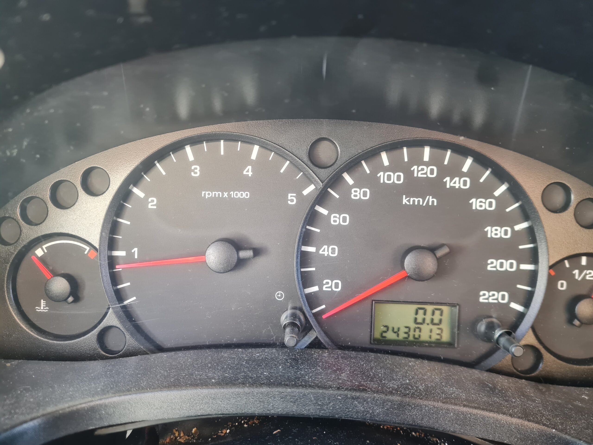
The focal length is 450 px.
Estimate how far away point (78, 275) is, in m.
0.209
